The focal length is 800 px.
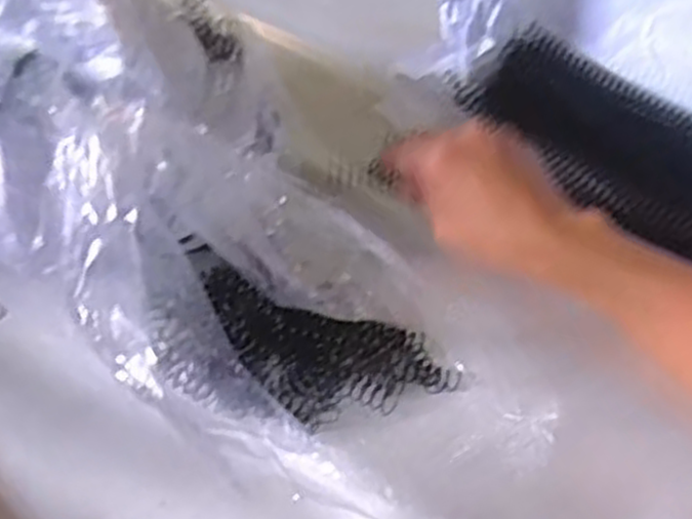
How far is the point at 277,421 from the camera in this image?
0.43 metres

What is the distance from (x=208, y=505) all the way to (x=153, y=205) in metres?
0.15

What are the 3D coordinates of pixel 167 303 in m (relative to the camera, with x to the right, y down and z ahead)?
(-0.091, 0.025, 0.442)

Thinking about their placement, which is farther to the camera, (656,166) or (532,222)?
(656,166)

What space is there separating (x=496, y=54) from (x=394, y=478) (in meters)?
0.33

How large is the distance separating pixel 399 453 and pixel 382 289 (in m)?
0.10

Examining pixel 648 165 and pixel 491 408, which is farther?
pixel 648 165

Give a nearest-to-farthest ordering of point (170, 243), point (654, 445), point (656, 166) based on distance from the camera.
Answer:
point (654, 445) < point (170, 243) < point (656, 166)

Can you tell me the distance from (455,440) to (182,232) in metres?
0.18

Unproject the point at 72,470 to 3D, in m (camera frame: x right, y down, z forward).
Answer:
(-0.137, 0.109, 0.425)

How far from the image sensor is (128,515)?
404mm

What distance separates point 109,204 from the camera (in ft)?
1.42

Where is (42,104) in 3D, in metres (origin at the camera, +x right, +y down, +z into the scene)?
(-0.138, -0.069, 0.420)

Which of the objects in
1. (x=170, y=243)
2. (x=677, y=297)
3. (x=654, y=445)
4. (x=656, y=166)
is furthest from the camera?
(x=656, y=166)

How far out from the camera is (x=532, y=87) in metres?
0.60

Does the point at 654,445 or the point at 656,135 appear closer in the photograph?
the point at 654,445

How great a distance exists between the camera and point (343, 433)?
0.42 meters

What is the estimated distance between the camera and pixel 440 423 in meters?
0.43

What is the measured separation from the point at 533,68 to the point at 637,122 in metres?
0.09

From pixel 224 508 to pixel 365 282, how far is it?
14.6cm

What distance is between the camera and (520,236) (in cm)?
41.9

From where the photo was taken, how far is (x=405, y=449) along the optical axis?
41.8cm

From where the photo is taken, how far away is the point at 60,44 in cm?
41.8
